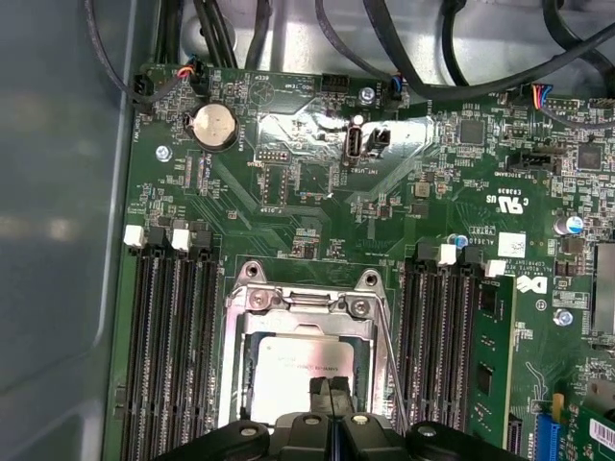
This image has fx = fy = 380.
The camera is separated from the socket @ 236,337 by 17.6 cm.
Taking depth into account, the cpu @ 293,370 and the motherboard @ 307,206 are 7.5 cm apart.
The point at 71,239 and the motherboard @ 307,206 differ in depth, and the closer of them is the point at 71,239.
How much farther the cpu @ 293,370 is than the point at 278,441 from the camera: 6.8 cm.
The point at 163,293 lies at roughly 17.6 cm from the camera.
The point at 84,63 is at a depth of 14.6 cm.
The camera sees the point at 21,345 at a depth of 12.4 cm.
